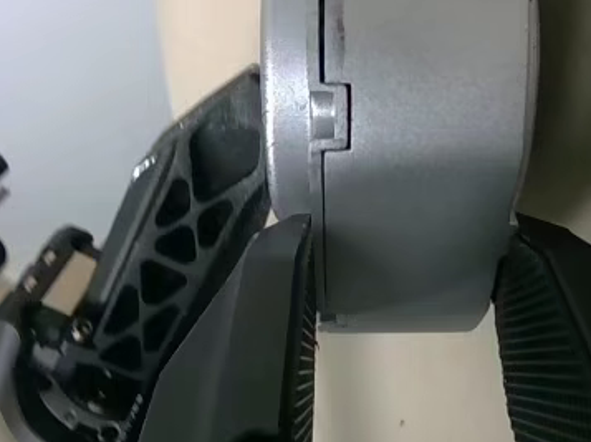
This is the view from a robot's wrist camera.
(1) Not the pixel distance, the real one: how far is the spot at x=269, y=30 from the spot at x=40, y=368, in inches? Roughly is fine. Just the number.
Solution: 4
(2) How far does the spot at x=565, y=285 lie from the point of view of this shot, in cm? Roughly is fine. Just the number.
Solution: 7
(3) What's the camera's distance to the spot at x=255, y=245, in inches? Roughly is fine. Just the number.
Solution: 3
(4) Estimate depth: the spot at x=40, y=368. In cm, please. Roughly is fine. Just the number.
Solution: 15
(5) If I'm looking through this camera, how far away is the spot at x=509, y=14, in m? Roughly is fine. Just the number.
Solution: 0.07
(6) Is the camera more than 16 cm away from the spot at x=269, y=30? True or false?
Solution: false
